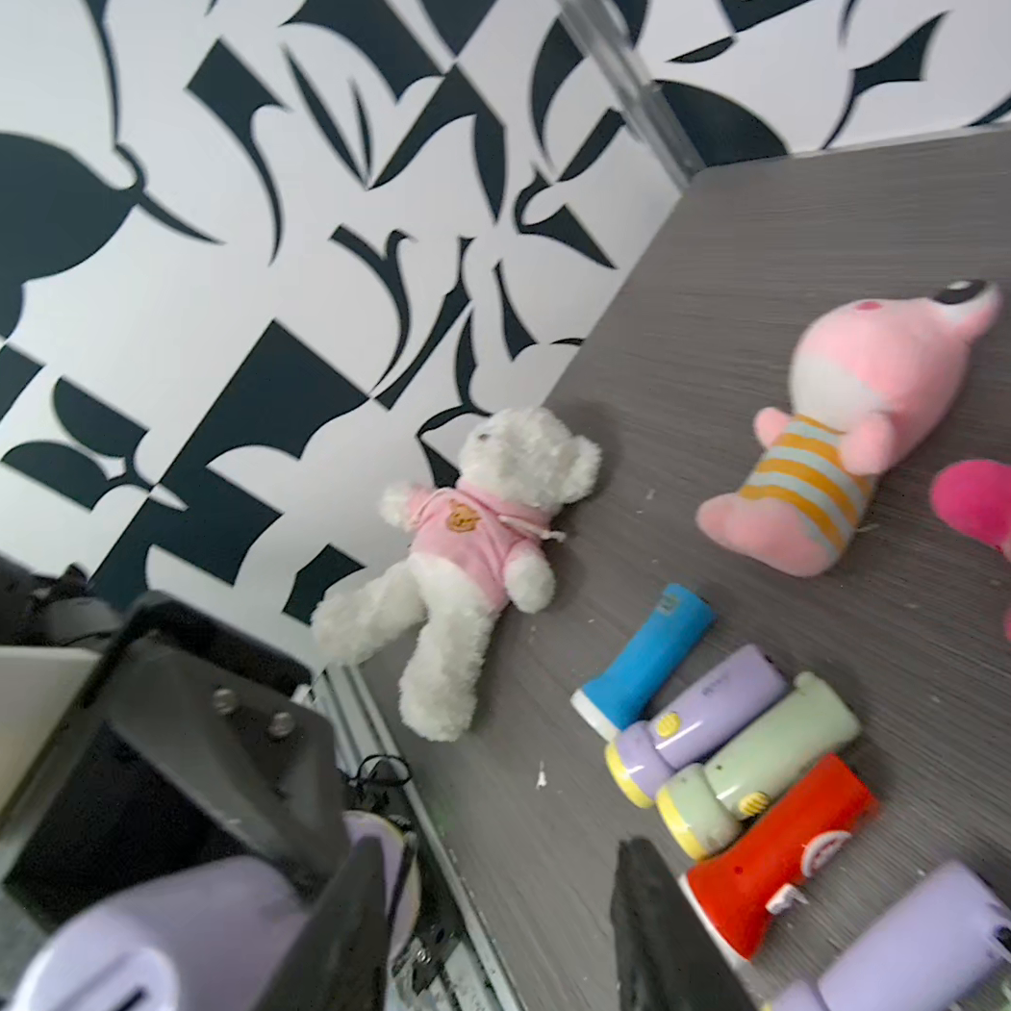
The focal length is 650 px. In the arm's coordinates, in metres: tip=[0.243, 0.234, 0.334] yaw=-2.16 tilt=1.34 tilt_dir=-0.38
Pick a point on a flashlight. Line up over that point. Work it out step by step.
Flashlight: at (155, 974)
Going straight down, the gripper lands: below the image
Offset right in the image ≈ -0.057 m
Offset up in the image ≈ -0.008 m, after correcting for the viewing angle (in raw pixels, the point is above the landing spot)
Image right, in the arm's axes = (cos(yaw), sin(yaw)) = (cos(-2.16), sin(-2.16)) = (-0.556, -0.831)
Image up, in the arm's axes = (-sin(yaw), cos(yaw)) = (0.831, -0.556)
Move = offset right × image right + offset up × image up = -0.057 × (-0.556, -0.831) + (-0.008) × (0.831, -0.556) = (0.025, 0.052) m
New position = tip + move = (0.243, 0.234) + (0.025, 0.052) = (0.268, 0.286) m
Length of the move = √(0.025² + 0.052²) = 0.058 m
Already lined up (within 0.02 m)? 0.058 ≥ 0.02, so no
